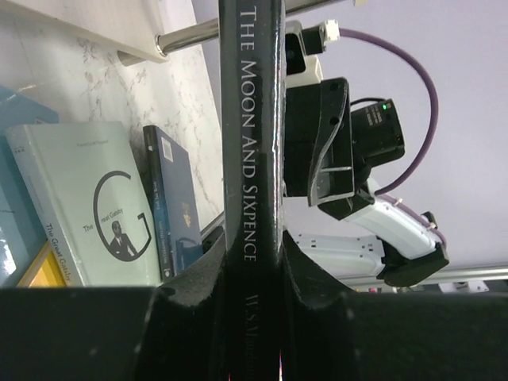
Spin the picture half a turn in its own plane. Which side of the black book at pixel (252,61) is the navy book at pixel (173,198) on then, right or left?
right

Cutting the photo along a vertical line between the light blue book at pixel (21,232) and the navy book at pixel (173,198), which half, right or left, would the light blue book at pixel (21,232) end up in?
left

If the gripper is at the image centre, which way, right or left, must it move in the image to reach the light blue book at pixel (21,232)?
left

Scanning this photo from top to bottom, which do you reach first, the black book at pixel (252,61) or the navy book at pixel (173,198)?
the black book

